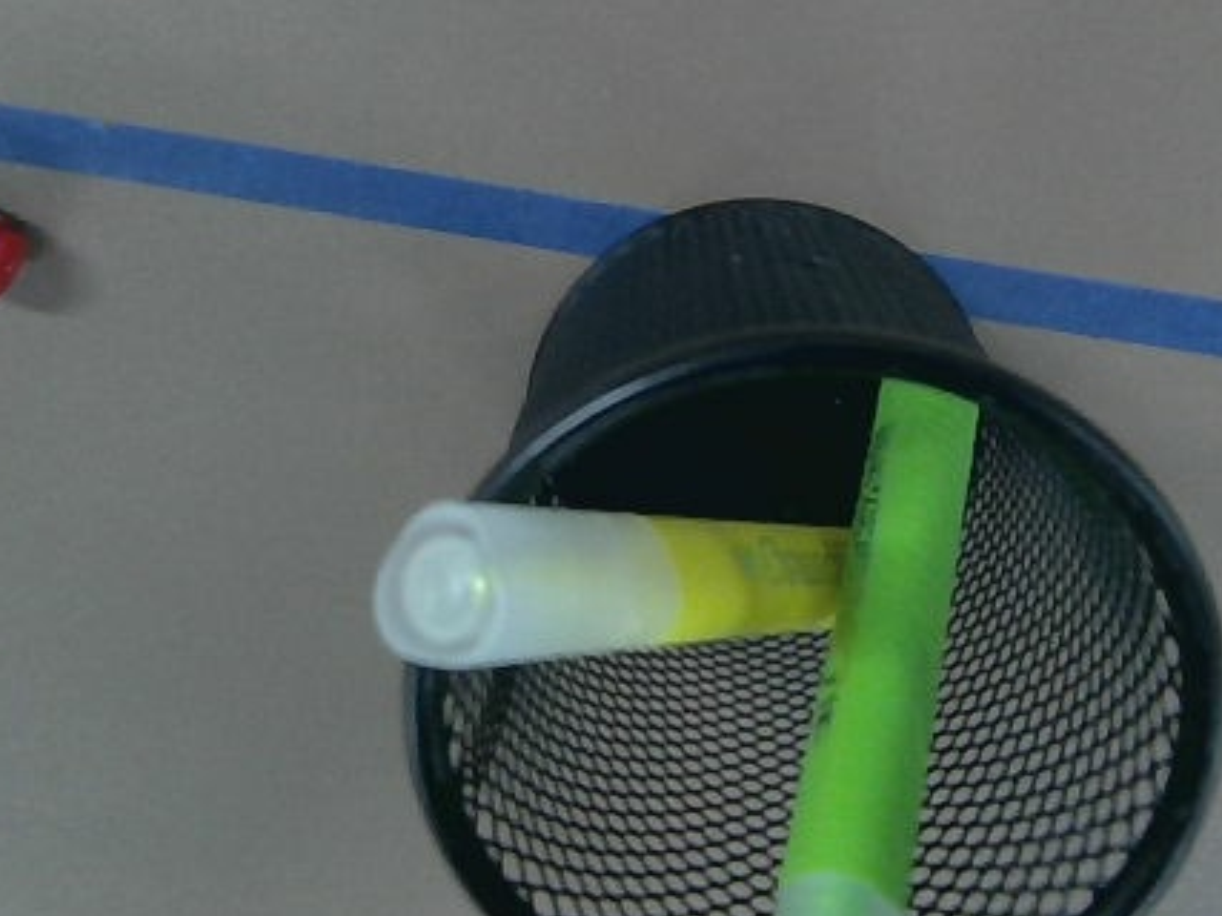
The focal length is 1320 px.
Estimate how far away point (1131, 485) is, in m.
0.14
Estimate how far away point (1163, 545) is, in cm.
13.7
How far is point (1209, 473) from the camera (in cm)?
23.3
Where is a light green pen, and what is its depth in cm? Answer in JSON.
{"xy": [851, 845], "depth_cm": 15.5}
